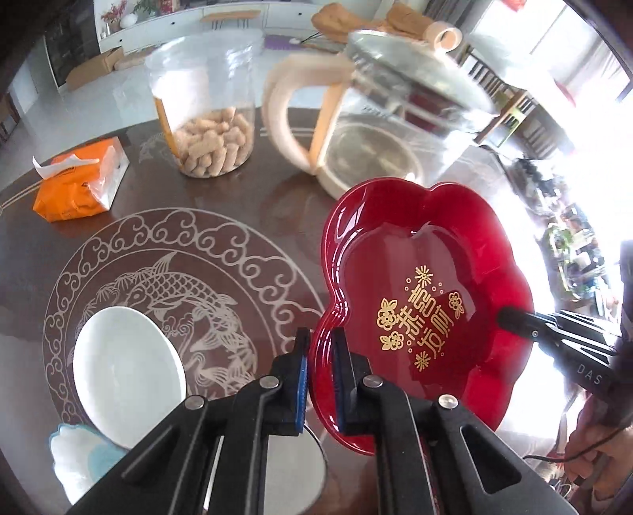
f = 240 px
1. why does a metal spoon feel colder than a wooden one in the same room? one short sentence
Metal conducts heat away from your hand faster than wood does.
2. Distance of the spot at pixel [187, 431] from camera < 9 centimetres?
yes
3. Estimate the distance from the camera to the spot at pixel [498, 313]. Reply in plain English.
It's about 15 centimetres away.
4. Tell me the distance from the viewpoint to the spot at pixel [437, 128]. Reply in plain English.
About 17 centimetres.
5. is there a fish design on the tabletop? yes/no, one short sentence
Yes, there's a fish pattern inside a decorative ring on the tabletop.
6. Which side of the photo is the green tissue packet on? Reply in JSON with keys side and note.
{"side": "left", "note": "the packet is orange, not green"}
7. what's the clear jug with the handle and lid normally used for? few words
Holding and pouring drinks
